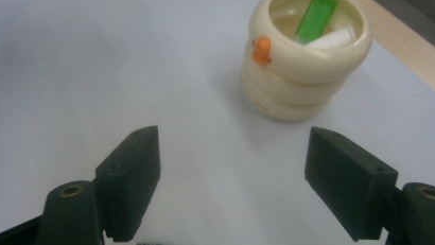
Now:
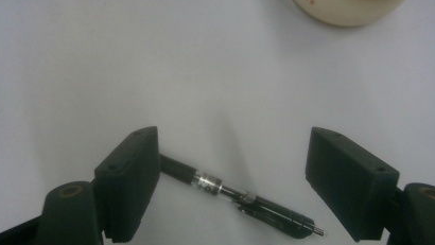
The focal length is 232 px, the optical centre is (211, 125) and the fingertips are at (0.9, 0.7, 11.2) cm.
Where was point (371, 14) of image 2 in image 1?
[310, 111]
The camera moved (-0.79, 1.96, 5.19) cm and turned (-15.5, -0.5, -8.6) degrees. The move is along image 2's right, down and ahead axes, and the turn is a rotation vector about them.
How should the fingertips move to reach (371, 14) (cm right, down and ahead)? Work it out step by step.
Match in image 1: (310, 111)
Lens distortion: small
Without the rotation = (310, 111) rotated by (15.5, 0.5, 8.6) degrees = (323, 62)
Disparity in x = 323 - 371 = -48 px
Pixels from centre = 323 - 211 = 112 px
Depth = (focal length · move right - pixels from centre · move ahead) / disparity = (232 · (-0.79) - 112 · 5.19) / (-48) = (-183.28 - 581.28) / (-48) = -764.56 / (-48) = 15.9 cm
Right of the camera ≈ 11.1 cm
Down from the camera ≈ -7.7 cm
From the fingertips = (right, down, depth) - fingertips = (11.1, -7.7, 15.9) - (0.9, 0.7, 11.2) = (10.2, -8.4, 4.7) cm
Between the fingers? no
